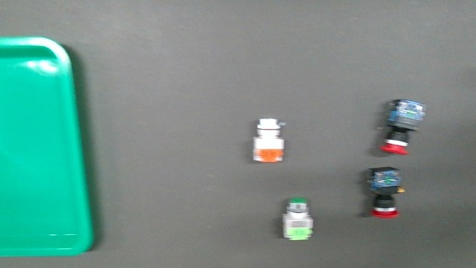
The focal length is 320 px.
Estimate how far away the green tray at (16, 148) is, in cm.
49.5
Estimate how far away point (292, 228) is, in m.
0.499
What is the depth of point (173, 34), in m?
0.456
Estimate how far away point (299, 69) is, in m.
0.465
